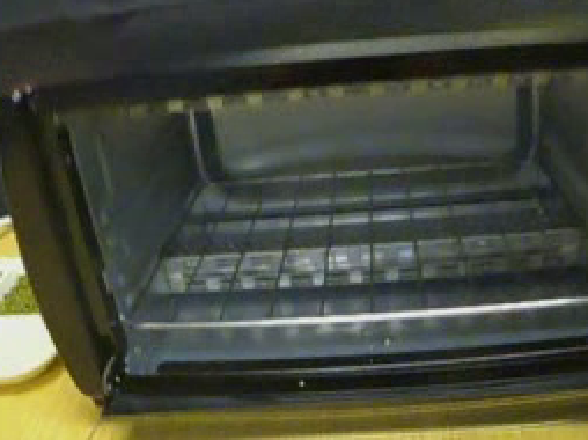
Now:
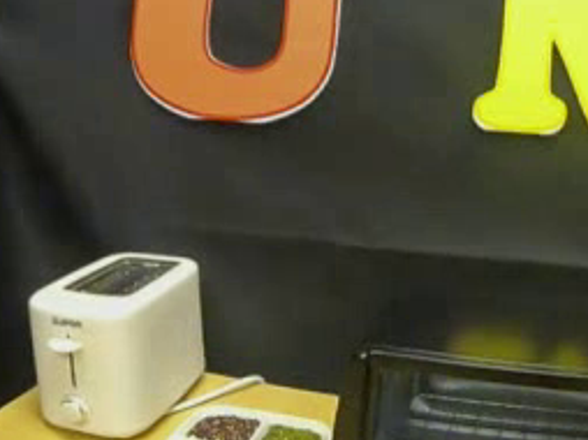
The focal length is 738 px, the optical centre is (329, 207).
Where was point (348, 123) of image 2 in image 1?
out of view
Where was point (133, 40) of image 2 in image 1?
out of view
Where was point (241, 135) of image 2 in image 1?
out of view
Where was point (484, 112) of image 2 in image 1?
out of view
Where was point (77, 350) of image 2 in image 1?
out of view
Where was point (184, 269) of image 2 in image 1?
out of view
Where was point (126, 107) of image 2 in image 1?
out of view
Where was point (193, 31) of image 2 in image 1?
out of view
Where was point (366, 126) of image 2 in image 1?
out of view
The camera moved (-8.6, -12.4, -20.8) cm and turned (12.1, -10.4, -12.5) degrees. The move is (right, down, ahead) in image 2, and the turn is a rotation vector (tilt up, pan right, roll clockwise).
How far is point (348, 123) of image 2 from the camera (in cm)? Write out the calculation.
Match in image 1: out of view, so can't triangulate
Depth by eye ≈ 84.8 cm
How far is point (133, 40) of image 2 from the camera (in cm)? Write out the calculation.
Match in image 1: out of view, so can't triangulate
Depth by eye ≈ 87.3 cm
